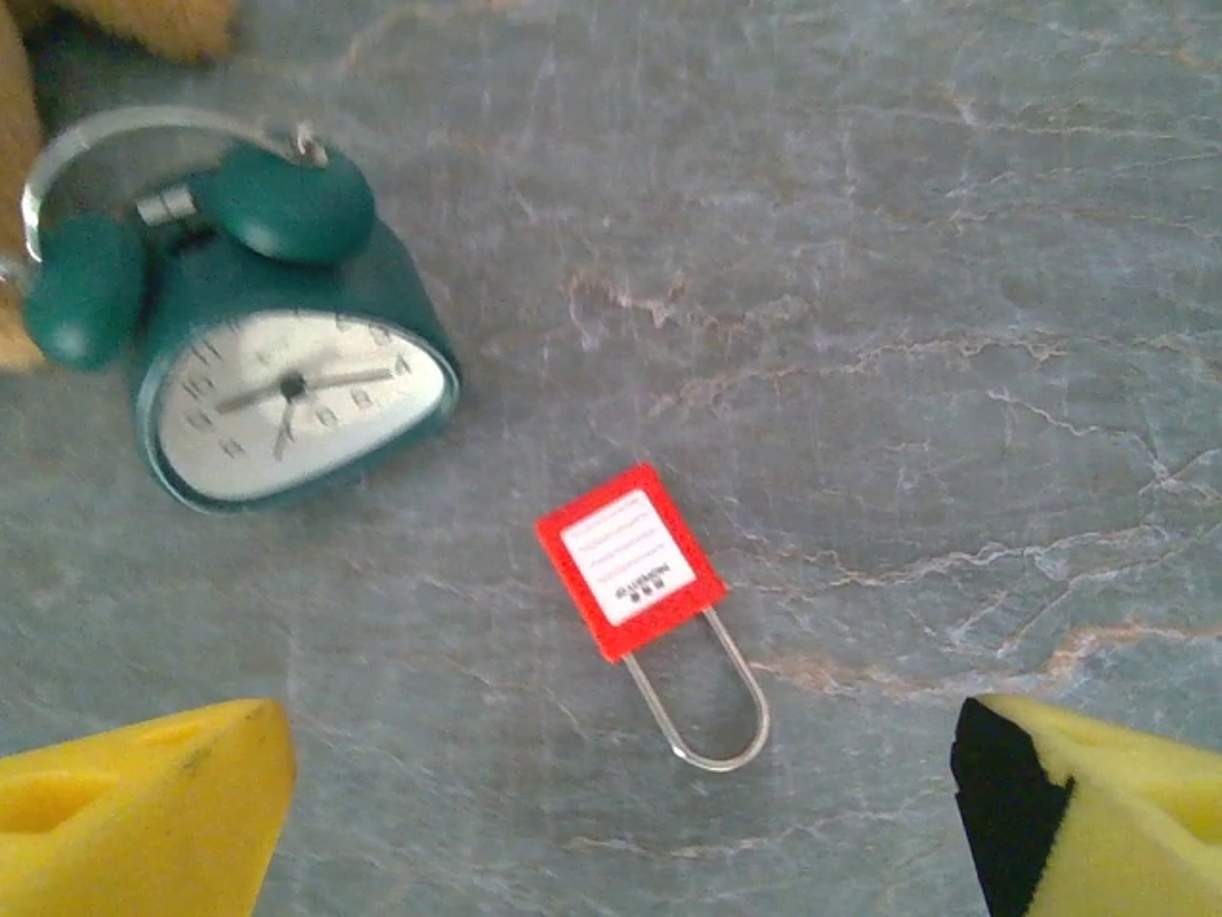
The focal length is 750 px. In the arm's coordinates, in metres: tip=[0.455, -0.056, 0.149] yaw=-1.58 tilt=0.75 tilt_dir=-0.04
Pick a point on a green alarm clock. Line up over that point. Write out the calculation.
Green alarm clock: at (270, 344)
Spot straight below the gripper: (607, 712)
Offset right in the picture ≈ -0.086 m
Offset up in the picture ≈ 0.092 m
Picture right, in the arm's axes = (cos(yaw), sin(yaw)) = (cos(-1.58), sin(-1.58)) = (-0.009, -1.000)
Picture up, in the arm's axes = (-sin(yaw), cos(yaw)) = (1.000, -0.009)
Move = offset right × picture right + offset up × picture up = -0.086 × (-0.009, -1.000) + 0.092 × (1.000, -0.009) = (0.093, 0.085) m
Goal = tip + move = (0.455, -0.056) + (0.093, 0.085) = (0.548, 0.029) m
Length of the move = √(0.093² + 0.085²) = 0.126 m
Lined up already (within 0.02 m)? 0.126 ≥ 0.02, so no
